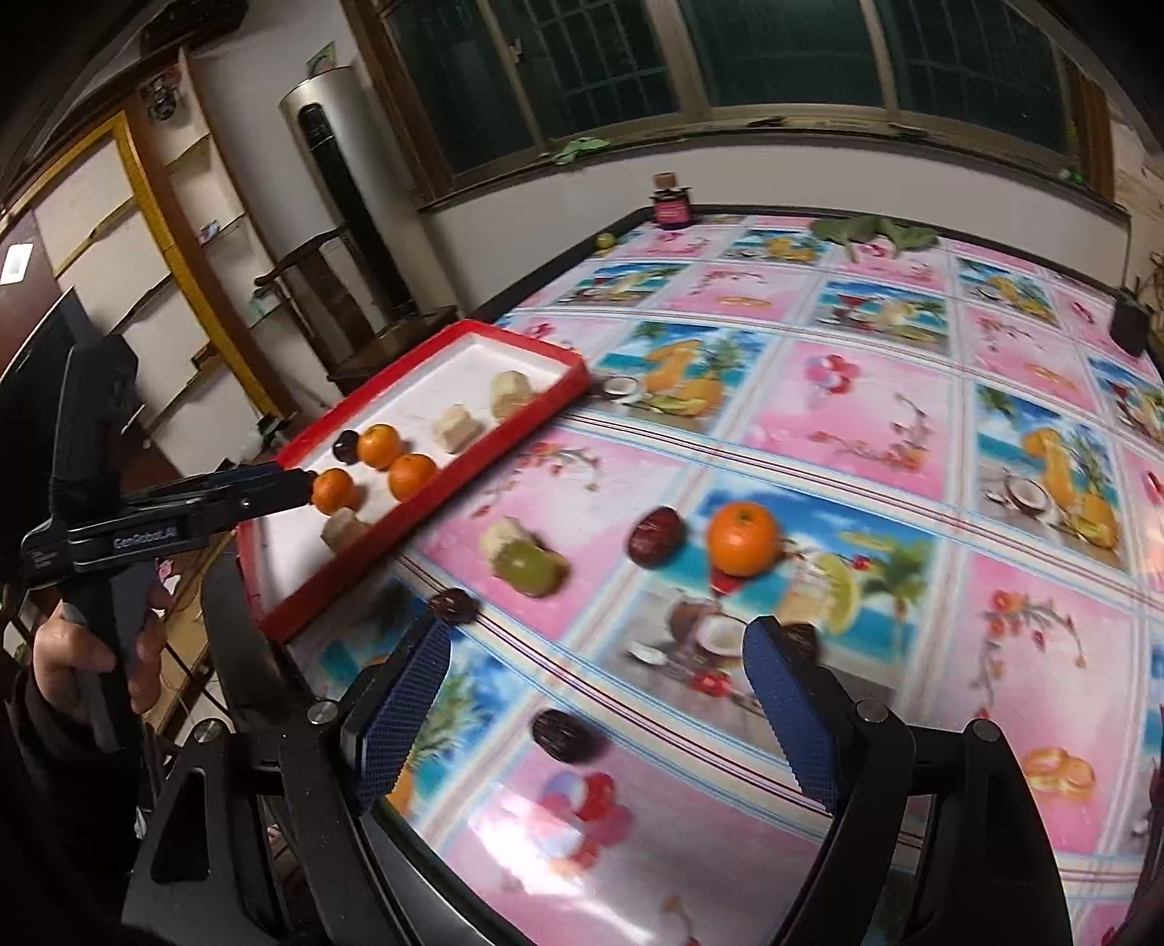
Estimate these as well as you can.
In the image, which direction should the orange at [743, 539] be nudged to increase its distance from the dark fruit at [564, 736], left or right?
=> right
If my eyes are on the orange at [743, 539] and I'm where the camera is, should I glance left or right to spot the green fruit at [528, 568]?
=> left
